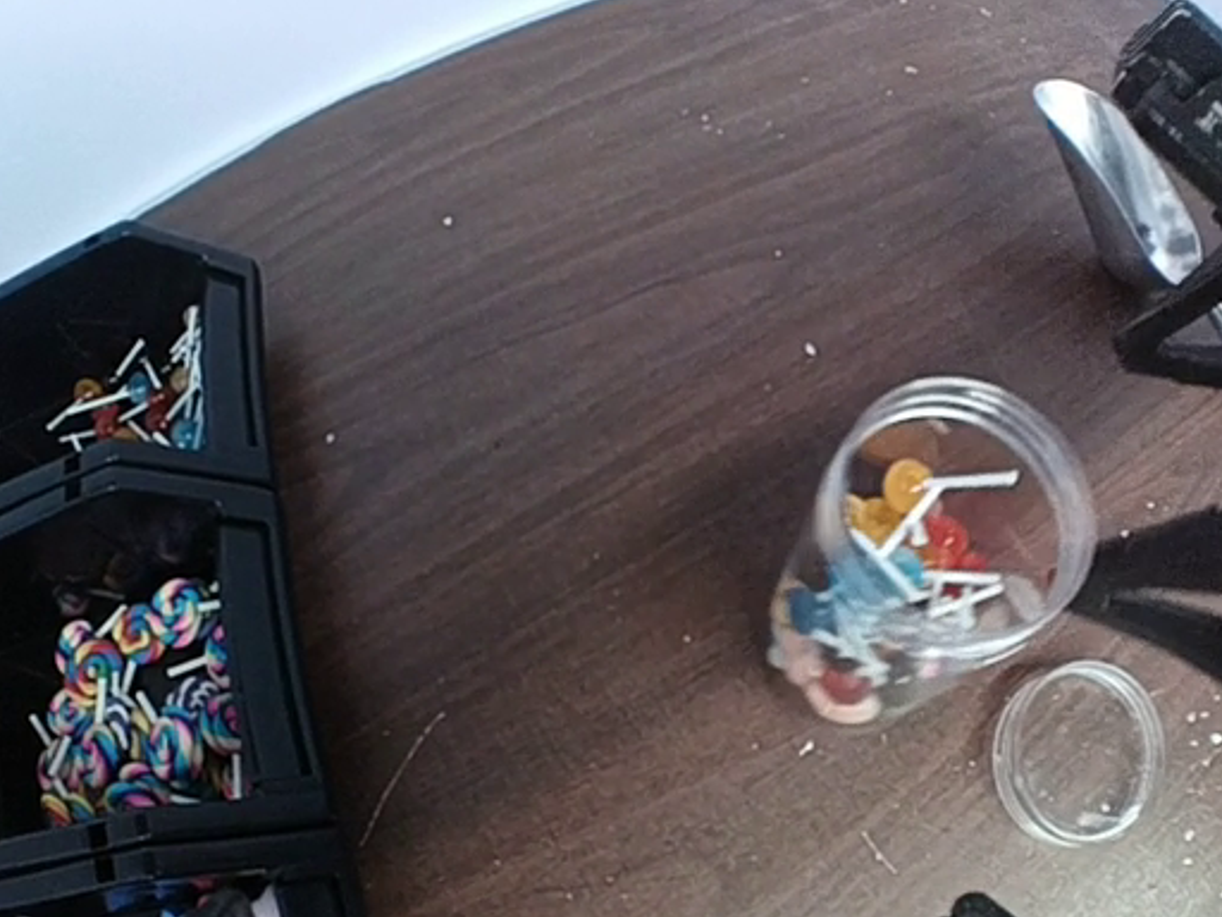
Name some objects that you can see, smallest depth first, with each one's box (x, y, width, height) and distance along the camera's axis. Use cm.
1. rainbow swirl lollipop: [41, 793, 31, 36]; 24.0 cm
2. rainbow swirl lollipop: [143, 712, 60, 71]; 24.1 cm
3. rainbow swirl lollipop: [103, 778, 66, 34]; 24.2 cm
4. clear round lid: [993, 661, 172, 187]; 24.7 cm
5. rainbow swirl lollipop: [79, 724, 45, 69]; 24.9 cm
6. rainbow swirl lollipop: [198, 695, 43, 62]; 25.7 cm
7. rainbow swirl lollipop: [45, 690, 46, 48]; 26.7 cm
8. rainbow swirl lollipop: [67, 638, 57, 62]; 27.2 cm
9. rainbow swirl lollipop: [203, 623, 29, 65]; 27.7 cm
10. rainbow swirl lollipop: [153, 578, 57, 72]; 27.8 cm
11. rainbow swirl lollipop: [112, 604, 53, 62]; 28.0 cm
12. rainbow swirl lollipop: [55, 618, 40, 58]; 28.3 cm

